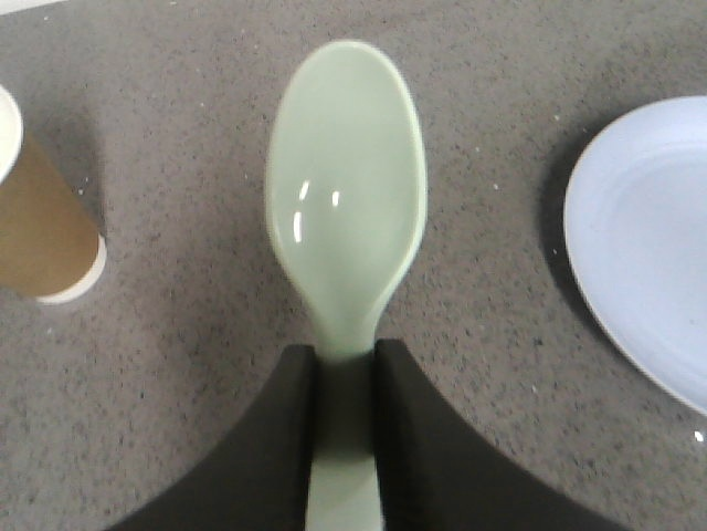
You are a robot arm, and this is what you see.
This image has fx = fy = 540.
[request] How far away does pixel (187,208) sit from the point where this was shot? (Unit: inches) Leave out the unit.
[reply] 15.2
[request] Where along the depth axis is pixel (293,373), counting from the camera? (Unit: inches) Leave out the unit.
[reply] 3.9
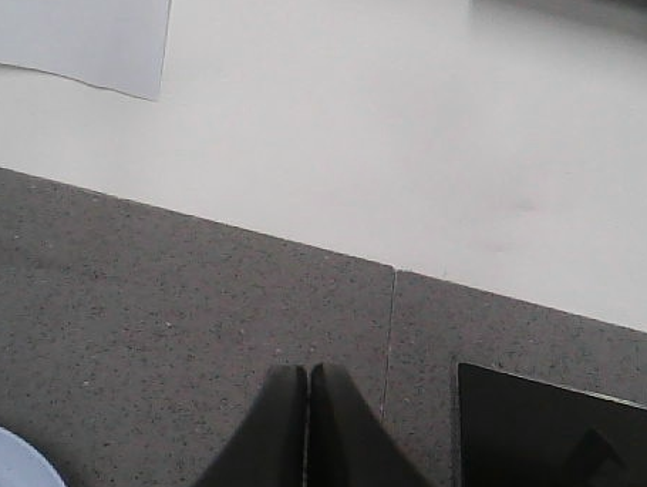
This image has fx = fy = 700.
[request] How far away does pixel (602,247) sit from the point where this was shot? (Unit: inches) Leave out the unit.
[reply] 24.6
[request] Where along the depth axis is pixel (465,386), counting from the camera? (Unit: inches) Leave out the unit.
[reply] 22.4
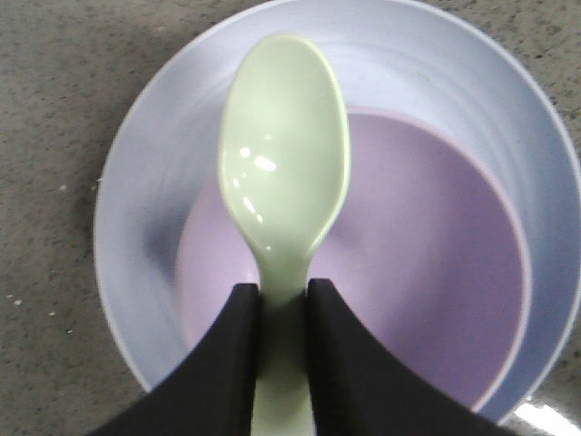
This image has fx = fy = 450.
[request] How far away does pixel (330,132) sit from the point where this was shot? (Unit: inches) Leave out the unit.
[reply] 4.5
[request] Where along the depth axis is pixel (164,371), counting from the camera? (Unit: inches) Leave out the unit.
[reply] 8.4
